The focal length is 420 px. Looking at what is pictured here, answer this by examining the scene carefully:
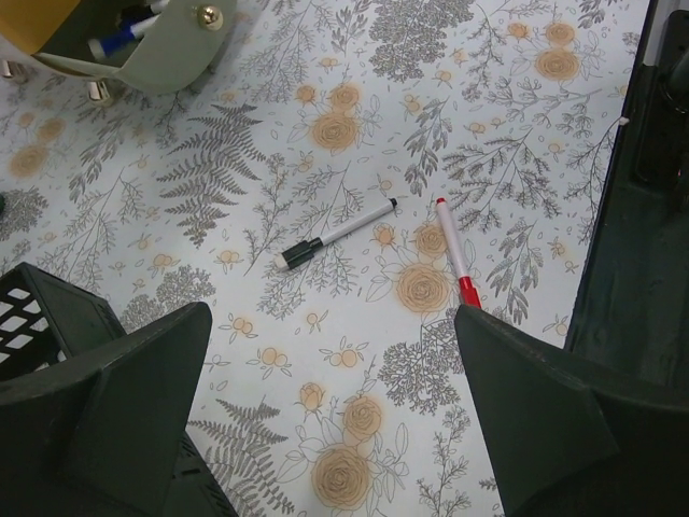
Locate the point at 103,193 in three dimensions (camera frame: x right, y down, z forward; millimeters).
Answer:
(-221, -66, 398)

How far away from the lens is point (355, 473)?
0.284m

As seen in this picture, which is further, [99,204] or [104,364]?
[99,204]

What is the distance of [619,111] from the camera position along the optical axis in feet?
1.211

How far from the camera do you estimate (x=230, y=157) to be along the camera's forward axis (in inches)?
15.62

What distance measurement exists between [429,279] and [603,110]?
0.226m

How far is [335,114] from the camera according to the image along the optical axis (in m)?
0.402

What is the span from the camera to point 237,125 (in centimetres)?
41.0

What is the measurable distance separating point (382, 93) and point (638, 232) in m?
0.250

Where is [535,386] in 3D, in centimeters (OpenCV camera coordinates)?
(4.3, 2.7, 9.1)

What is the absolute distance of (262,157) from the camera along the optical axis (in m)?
0.392

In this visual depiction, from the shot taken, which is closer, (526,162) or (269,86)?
(526,162)

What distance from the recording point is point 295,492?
0.284 m

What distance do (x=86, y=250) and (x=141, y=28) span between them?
0.219 meters

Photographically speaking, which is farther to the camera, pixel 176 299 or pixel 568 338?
pixel 176 299

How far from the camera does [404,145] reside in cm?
38.0

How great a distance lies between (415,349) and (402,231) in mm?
97

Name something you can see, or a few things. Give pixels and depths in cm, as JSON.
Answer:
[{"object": "desk", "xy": [517, 109], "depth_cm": 38.1}, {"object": "black-capped marker", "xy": [334, 234], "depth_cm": 34.6}, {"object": "red-capped marker", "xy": [454, 249], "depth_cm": 32.9}]
